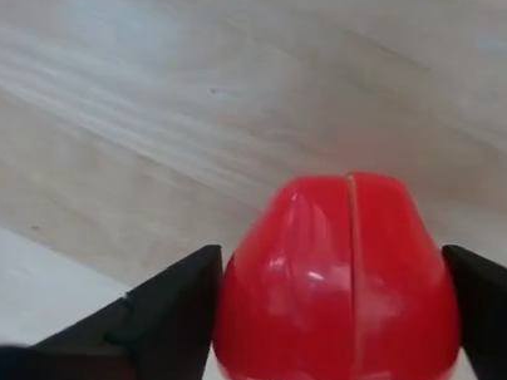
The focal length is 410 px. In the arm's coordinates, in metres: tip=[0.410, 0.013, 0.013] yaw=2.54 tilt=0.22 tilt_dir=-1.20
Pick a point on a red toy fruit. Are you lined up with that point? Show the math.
Red toy fruit: pixel (338, 296)
Spot straight below the gripper: (338, 267)
Offset right in the image ≈ 0.003 m
Offset up in the image ≈ 0.007 m (measured parallel to the ground, though from here the point appears below the landing spot)
Image right, in the arm's axes = (cos(yaw), sin(yaw)) = (cos(2.54), sin(2.54)) = (-0.824, 0.566)
Image up, in the arm's axes = (-sin(yaw), cos(yaw)) = (-0.566, -0.824)
Move = offset right * image right + offset up * image up = 0.003 * (-0.824, 0.566) + 0.007 * (-0.566, -0.824) = (-0.006, -0.004) m
Goal = tip + move = (0.410, 0.013) + (-0.006, -0.004) = (0.404, 0.009) m
Length of the move = sqrt((-0.006)^2 + (-0.004)^2) = 0.007 m
Lined up (within 0.02 m)? 0.007 < 0.02, so yes
